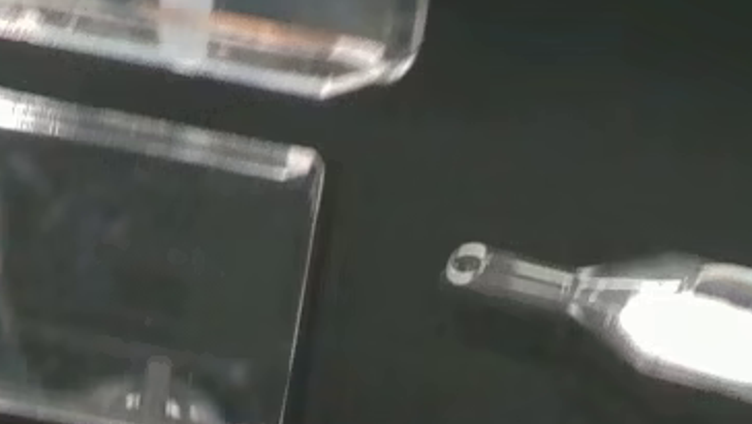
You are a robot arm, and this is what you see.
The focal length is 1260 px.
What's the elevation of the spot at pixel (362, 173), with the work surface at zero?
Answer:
Around 0.0 inches.
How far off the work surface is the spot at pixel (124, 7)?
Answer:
Around 7.0 inches.
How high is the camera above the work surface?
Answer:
Around 13.4 inches.
